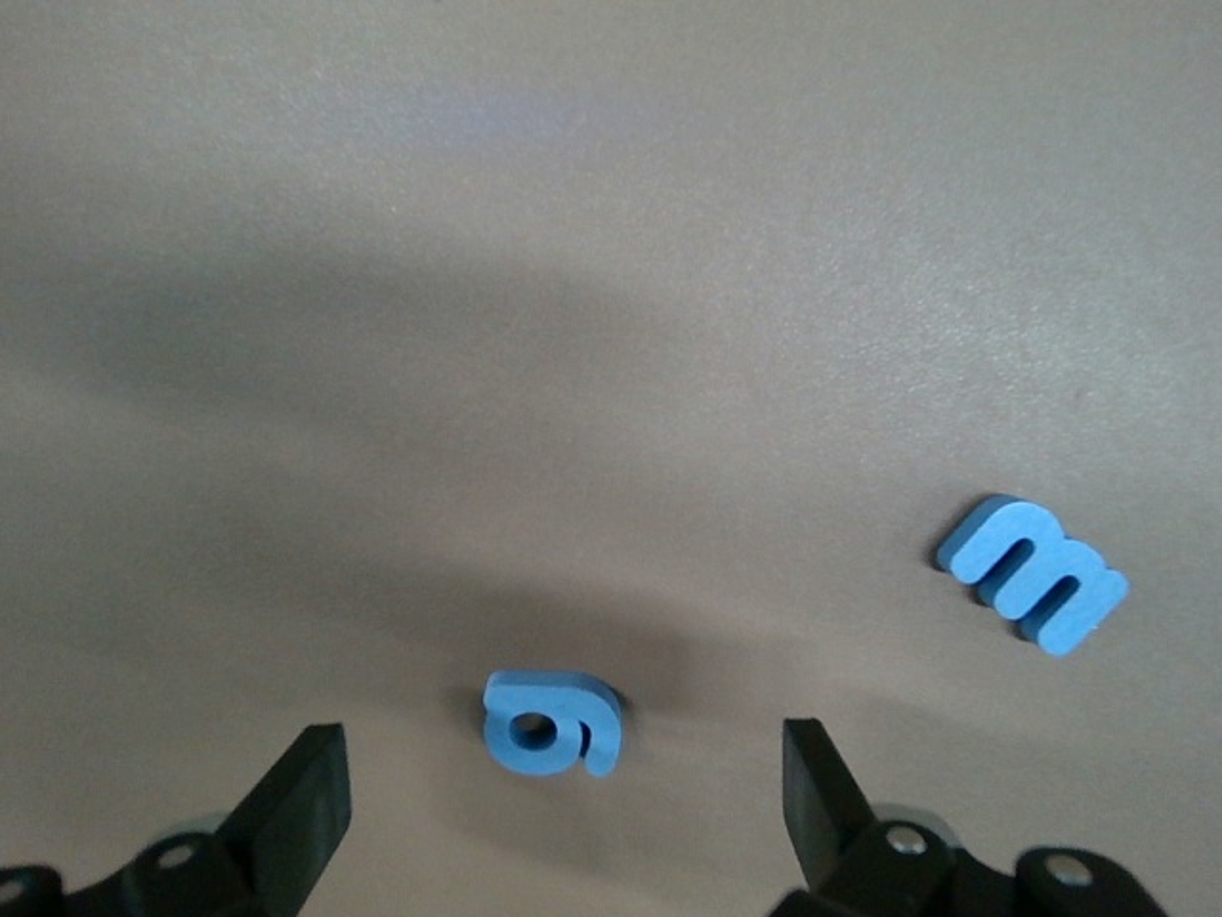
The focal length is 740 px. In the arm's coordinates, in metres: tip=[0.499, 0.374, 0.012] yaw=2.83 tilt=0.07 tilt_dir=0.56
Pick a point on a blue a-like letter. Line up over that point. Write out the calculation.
Blue a-like letter: pixel (552, 723)
Going straight down, the gripper lands at: (570, 709)
Gap right in the image ≈ -0.005 m
Gap up in the image ≈ -0.007 m
Image right, in the arm's axes = (cos(yaw), sin(yaw)) = (cos(2.83), sin(2.83)) = (-0.952, 0.307)
Image up, in the arm's axes = (-sin(yaw), cos(yaw)) = (-0.307, -0.952)
Move = gap right × image right + gap up × image up = -0.005 × (-0.952, 0.307) + (-0.007) × (-0.307, -0.952) = (0.007, 0.005) m
Goal = tip + move = (0.499, 0.374) + (0.007, 0.005) = (0.506, 0.379) m
Distance to move = √(0.007² + 0.005²) = 0.009 m
Lined up already (within 0.02 m)? 0.009 < 0.02, so yes
